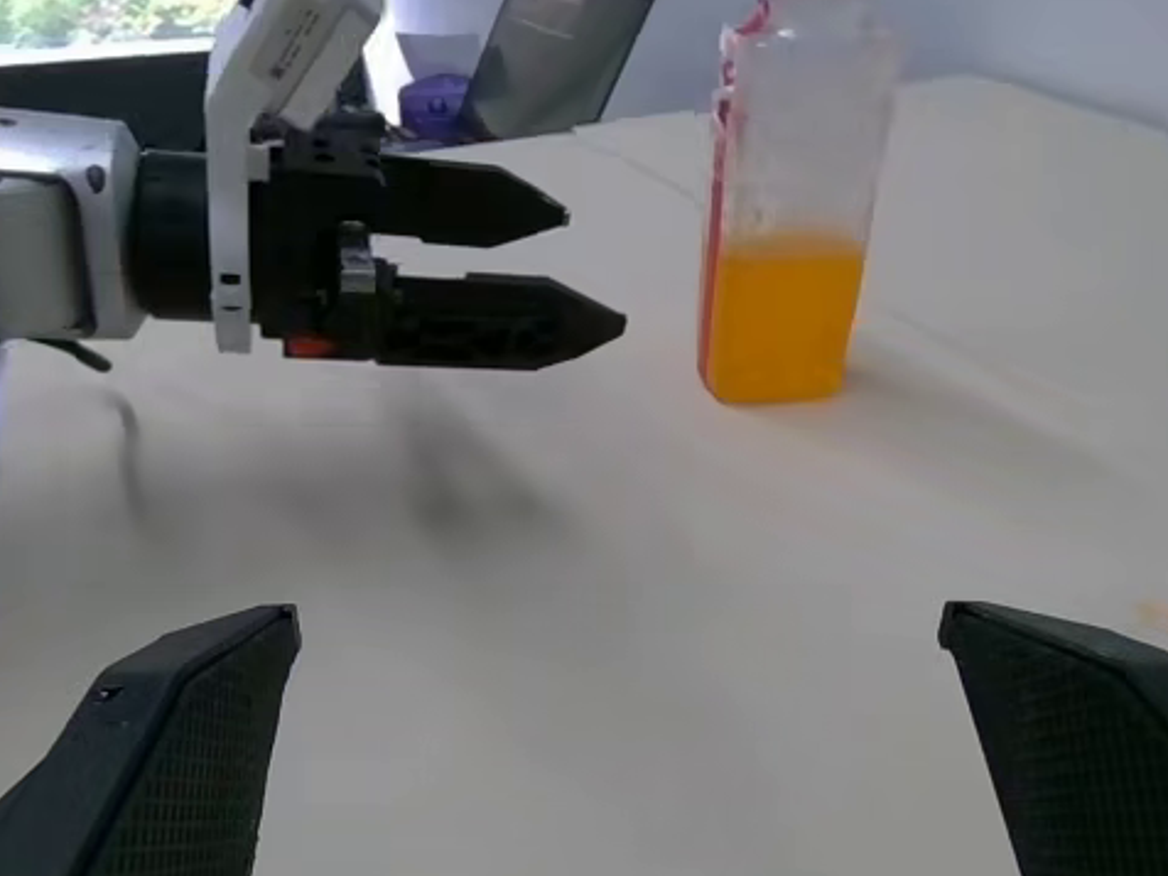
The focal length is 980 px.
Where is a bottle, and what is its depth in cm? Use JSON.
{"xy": [801, 114], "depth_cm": 31.6}
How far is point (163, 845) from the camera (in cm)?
6.9
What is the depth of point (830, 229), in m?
0.342
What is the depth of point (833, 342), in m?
0.370
